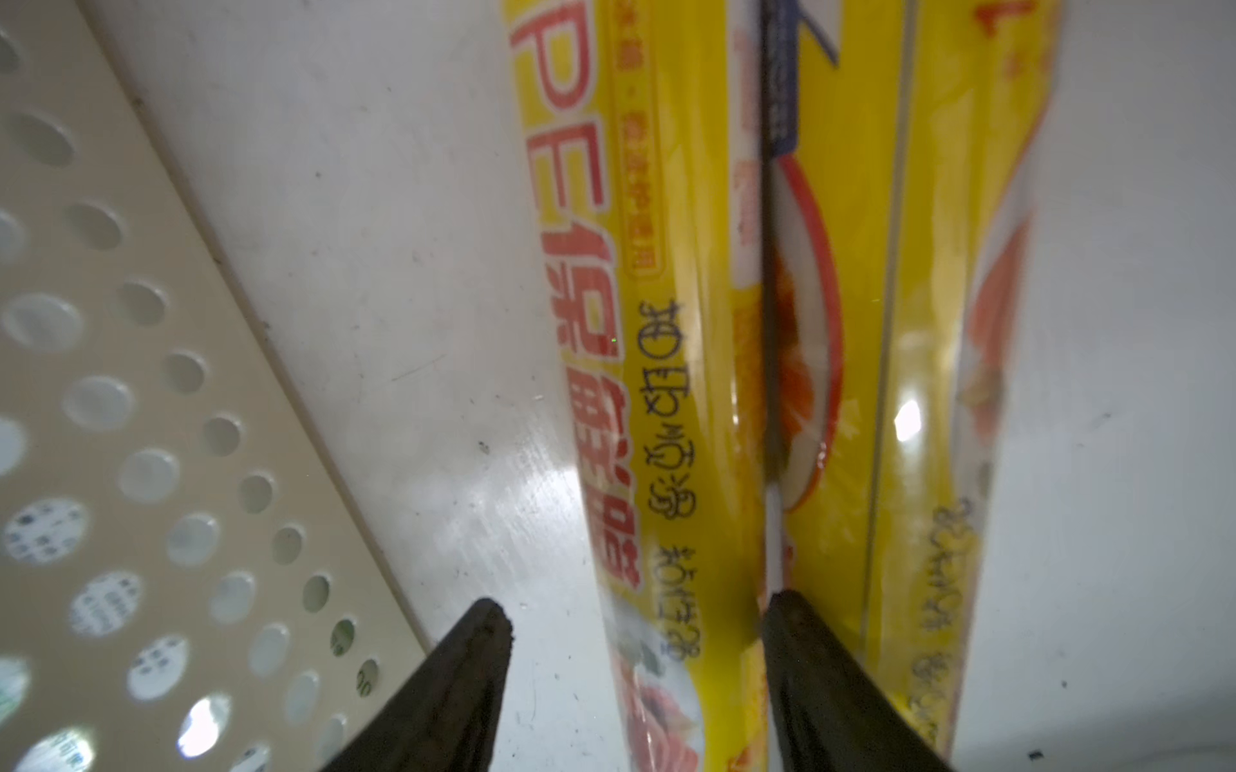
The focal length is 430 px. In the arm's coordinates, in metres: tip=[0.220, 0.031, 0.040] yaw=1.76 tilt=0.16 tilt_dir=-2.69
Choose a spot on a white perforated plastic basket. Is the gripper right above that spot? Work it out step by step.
White perforated plastic basket: at (208, 639)
Where the gripper would land: (625, 626)
Gap right in the image ≈ -0.081 m
Gap up in the image ≈ 0.005 m (as if seen from straight overhead; perspective puts the point's pixel below the landing spot)
Image right, in the arm's axes = (cos(yaw), sin(yaw)) = (cos(1.76), sin(1.76)) = (-0.188, 0.982)
Image up, in the arm's axes = (-sin(yaw), cos(yaw)) = (-0.982, -0.188)
Move = gap right × image right + gap up × image up = -0.081 × (-0.188, 0.982) + 0.005 × (-0.982, -0.188) = (0.010, -0.080) m
Target = tip + move = (0.220, 0.031) + (0.010, -0.080) = (0.230, -0.049) m
Length of the move = √(0.010² + (-0.080)²) = 0.081 m
Lined up (within 0.02 m)? 0.081 ≥ 0.02, so no
